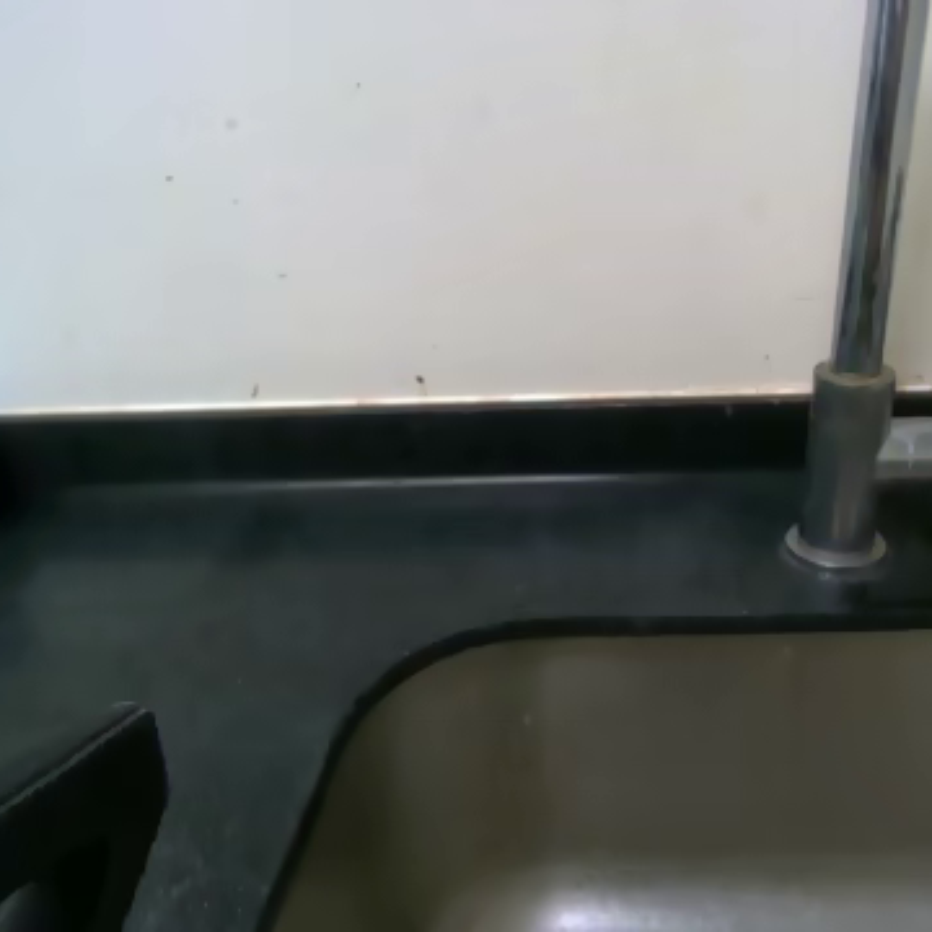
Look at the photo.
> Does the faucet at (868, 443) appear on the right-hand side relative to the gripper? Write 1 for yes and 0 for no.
1
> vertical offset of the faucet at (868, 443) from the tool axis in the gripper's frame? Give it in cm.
9.4 down
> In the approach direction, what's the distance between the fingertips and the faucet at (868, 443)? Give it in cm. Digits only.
27.9
